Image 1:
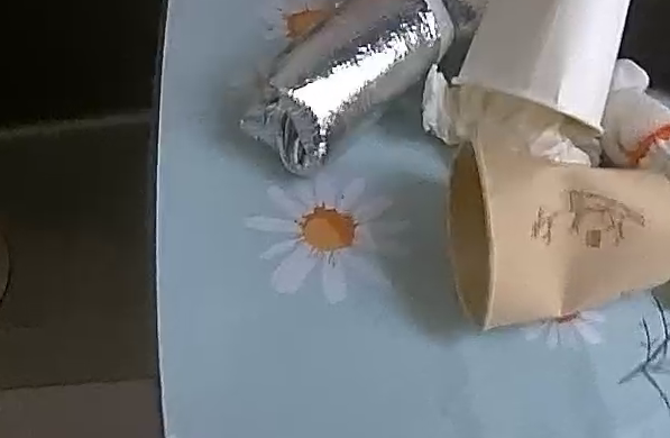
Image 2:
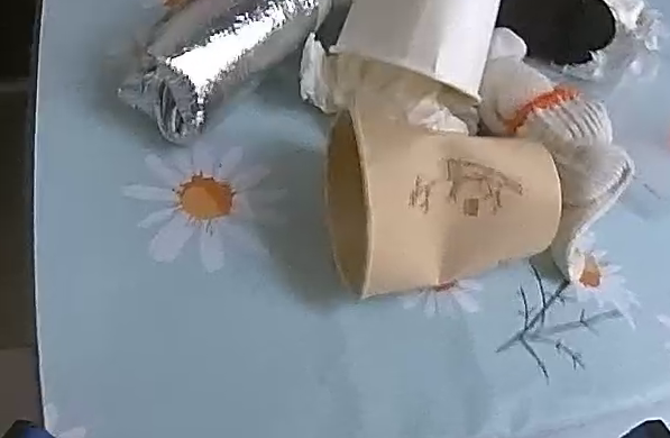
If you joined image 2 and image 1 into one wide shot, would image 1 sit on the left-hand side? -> yes
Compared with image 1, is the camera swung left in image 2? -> no
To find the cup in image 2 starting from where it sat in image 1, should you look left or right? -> left
